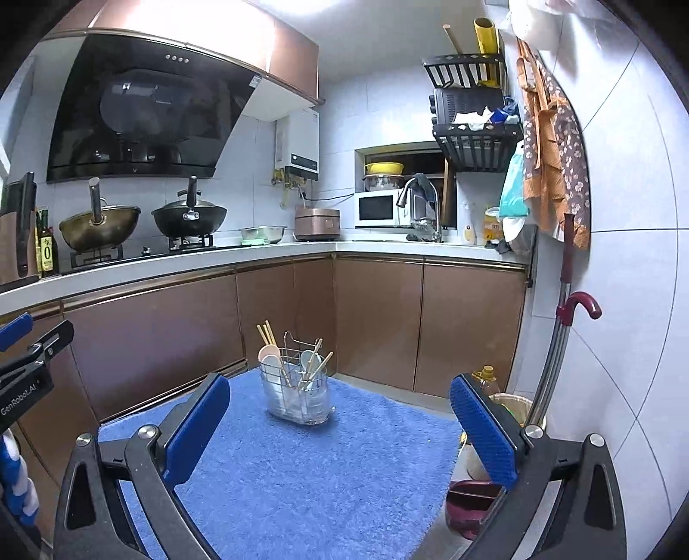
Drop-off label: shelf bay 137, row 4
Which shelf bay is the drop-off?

bay 137

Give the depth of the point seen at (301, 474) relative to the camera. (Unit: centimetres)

36.9 cm.

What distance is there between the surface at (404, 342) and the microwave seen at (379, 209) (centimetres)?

91.4 cm.

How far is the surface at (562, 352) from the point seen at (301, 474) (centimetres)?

51.0 cm.

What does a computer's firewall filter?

network traffic

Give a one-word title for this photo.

Kitchen

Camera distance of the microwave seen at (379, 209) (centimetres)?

165.8 cm.

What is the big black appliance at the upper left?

a range hood

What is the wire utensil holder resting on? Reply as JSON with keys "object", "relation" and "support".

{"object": "wire utensil holder", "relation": "on", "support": "blue mat"}

